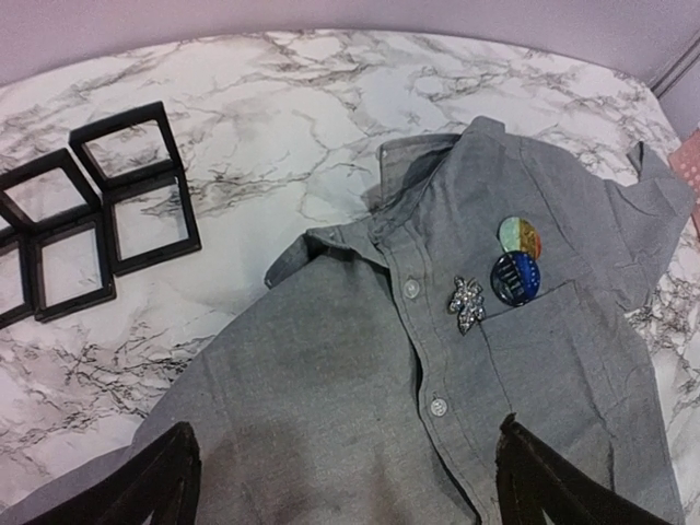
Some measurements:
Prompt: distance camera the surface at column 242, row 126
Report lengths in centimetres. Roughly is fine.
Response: About 30 centimetres.

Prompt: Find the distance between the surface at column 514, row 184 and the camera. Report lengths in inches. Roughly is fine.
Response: About 13 inches.

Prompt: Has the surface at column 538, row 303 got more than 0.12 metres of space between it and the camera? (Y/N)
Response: Y.

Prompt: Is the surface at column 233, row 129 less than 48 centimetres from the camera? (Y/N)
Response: Y.

